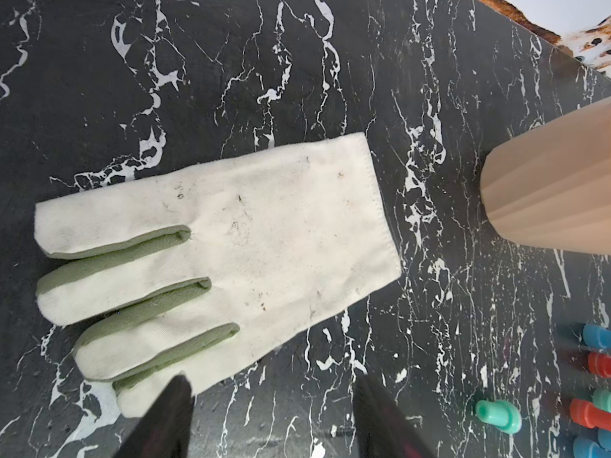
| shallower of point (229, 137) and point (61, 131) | point (61, 131) |
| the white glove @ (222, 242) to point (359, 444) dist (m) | 0.159 |
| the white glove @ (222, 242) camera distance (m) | 0.231 |
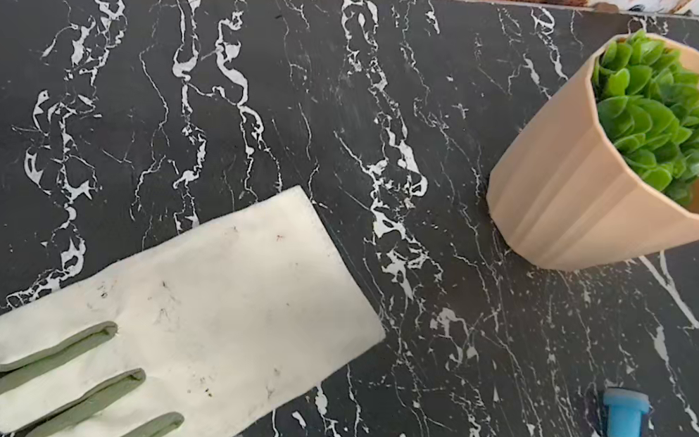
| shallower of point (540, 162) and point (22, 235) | point (22, 235) |
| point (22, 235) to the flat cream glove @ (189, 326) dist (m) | 0.132 |
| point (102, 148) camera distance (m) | 0.336 |
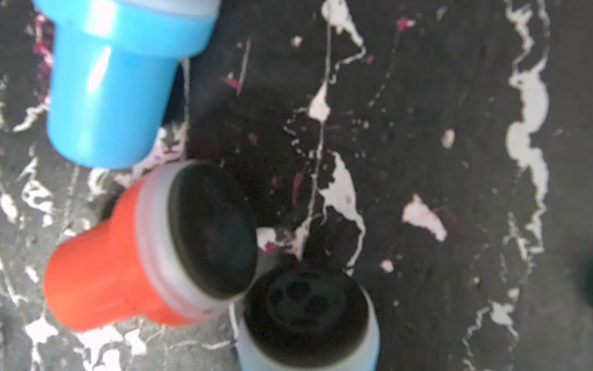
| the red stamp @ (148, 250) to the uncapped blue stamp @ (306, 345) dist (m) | 0.030 |
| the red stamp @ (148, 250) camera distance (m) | 0.063 |
